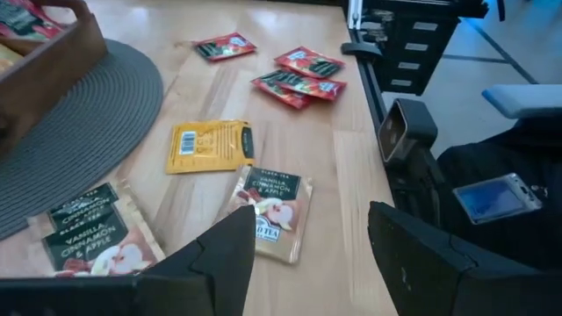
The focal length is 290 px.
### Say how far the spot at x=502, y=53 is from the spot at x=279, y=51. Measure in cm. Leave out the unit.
280.4

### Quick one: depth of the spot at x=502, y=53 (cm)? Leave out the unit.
237.0

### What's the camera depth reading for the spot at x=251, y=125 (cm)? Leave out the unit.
28.7

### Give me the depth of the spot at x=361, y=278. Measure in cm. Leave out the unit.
18.3

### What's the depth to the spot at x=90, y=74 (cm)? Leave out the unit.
33.3

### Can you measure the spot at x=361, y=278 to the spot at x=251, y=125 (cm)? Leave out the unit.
17.4

